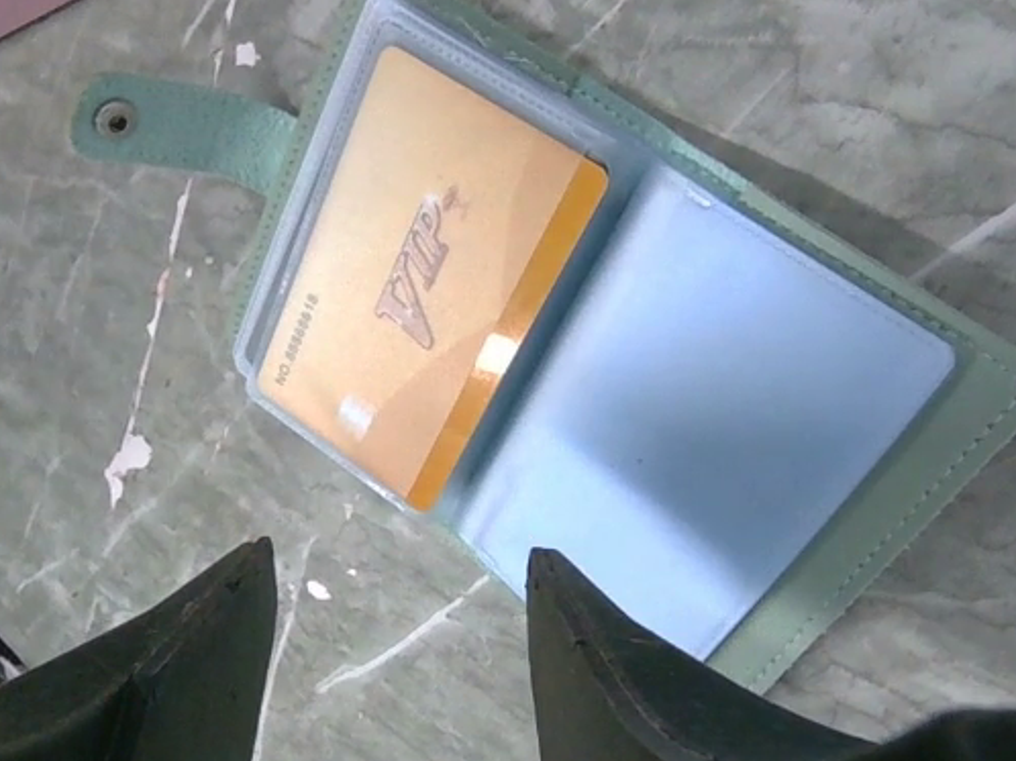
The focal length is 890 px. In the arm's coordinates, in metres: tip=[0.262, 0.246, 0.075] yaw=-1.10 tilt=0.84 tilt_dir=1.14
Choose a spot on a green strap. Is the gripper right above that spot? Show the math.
Green strap: pixel (145, 121)
Going straight down, the gripper lands at: (540, 491)
Error right in the image ≈ -0.121 m
Error up in the image ≈ 0.083 m
Image right, in the arm's axes = (cos(yaw), sin(yaw)) = (cos(-1.10), sin(-1.10)) = (0.454, -0.891)
Image up, in the arm's axes = (-sin(yaw), cos(yaw)) = (0.891, 0.454)
Move = error right × image right + error up × image up = -0.121 × (0.454, -0.891) + 0.083 × (0.891, 0.454) = (0.019, 0.145) m
New position = tip + move = (0.262, 0.246) + (0.019, 0.145) = (0.281, 0.391) m
Distance to move = √(0.019² + 0.145²) = 0.146 m
Lined up (within 0.02 m)? 0.146 ≥ 0.02, so no
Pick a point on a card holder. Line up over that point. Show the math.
Card holder: pixel (723, 407)
Going straight down, the gripper lands at: (540, 491)
Error right in the image ≈ 0.037 m
Error up in the image ≈ 0.023 m
Image right, in the arm's axes = (cos(yaw), sin(yaw)) = (cos(-1.10), sin(-1.10)) = (0.454, -0.891)
Image up, in the arm's axes = (-sin(yaw), cos(yaw)) = (0.891, 0.454)
Move = error right × image right + error up × image up = 0.037 × (0.454, -0.891) + 0.023 × (0.891, 0.454) = (0.037, -0.023) m
New position = tip + move = (0.262, 0.246) + (0.037, -0.023) = (0.299, 0.223) m
Distance to move = √(0.037² + (-0.023)²) = 0.044 m
Lined up before moving (within 0.02 m)? 0.044 ≥ 0.02, so no
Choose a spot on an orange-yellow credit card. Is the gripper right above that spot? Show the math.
Orange-yellow credit card: pixel (460, 207)
Going straight down, the gripper lands at: (540, 491)
Error right in the image ≈ -0.015 m
Error up in the image ≈ 0.058 m
Image right, in the arm's axes = (cos(yaw), sin(yaw)) = (cos(-1.10), sin(-1.10)) = (0.454, -0.891)
Image up, in the arm's axes = (-sin(yaw), cos(yaw)) = (0.891, 0.454)
Move = error right × image right + error up × image up = -0.015 × (0.454, -0.891) + 0.058 × (0.891, 0.454) = (0.045, 0.040) m
New position = tip + move = (0.262, 0.246) + (0.045, 0.040) = (0.307, 0.286) m
Distance to move = √(0.045² + 0.040²) = 0.060 m
Lined up (within 0.02 m)? 0.060 ≥ 0.02, so no
